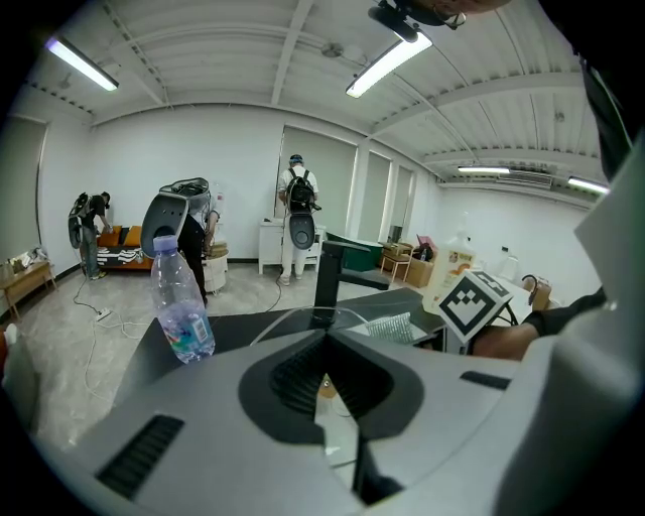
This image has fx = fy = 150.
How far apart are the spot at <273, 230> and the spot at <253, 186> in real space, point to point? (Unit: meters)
Close to 0.89 m.
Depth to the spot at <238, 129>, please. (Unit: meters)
Estimated at 1.82 m.
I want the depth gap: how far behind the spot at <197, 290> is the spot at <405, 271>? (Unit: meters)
Around 2.39 m, I think.
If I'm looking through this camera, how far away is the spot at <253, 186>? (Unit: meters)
Depth: 2.21 m.
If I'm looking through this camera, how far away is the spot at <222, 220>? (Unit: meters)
Depth: 1.93 m.
